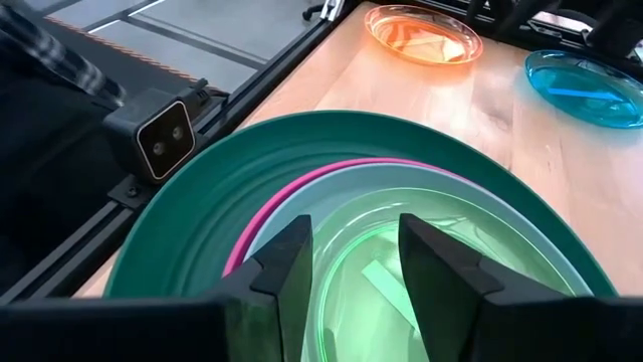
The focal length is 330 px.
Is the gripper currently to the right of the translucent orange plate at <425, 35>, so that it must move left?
No

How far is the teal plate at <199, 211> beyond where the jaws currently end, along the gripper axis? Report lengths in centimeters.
6.8 cm in the pointing direction.

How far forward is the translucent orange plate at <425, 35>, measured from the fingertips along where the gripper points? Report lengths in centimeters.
38.4 cm along the approach axis.

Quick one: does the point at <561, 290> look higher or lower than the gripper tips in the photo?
In the photo, the point at <561, 290> appears lower than the gripper tips.

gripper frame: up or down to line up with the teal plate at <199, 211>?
In the gripper's frame, pointing straight at the teal plate at <199, 211> requires the gripper to move down.

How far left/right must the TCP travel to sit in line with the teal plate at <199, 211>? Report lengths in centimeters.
Roughly 8.0 cm to the left for the teal plate at <199, 211>.

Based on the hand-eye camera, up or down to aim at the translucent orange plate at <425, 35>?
In the picture, up.

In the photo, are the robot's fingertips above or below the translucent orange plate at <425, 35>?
In the photo, the robot's fingertips are below the translucent orange plate at <425, 35>.

